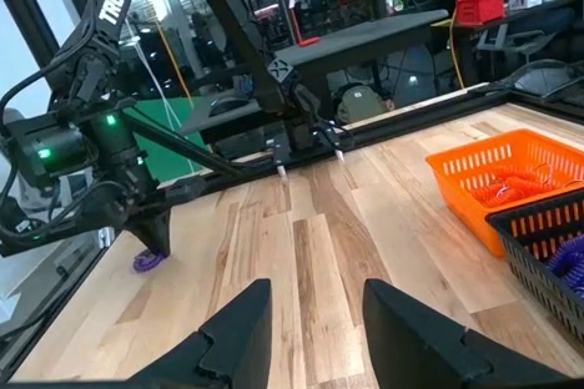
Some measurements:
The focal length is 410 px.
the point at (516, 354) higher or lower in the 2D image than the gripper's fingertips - Lower.
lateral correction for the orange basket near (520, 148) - Right.
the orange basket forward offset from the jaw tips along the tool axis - 34.1 cm.
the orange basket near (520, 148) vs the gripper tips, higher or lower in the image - Higher.
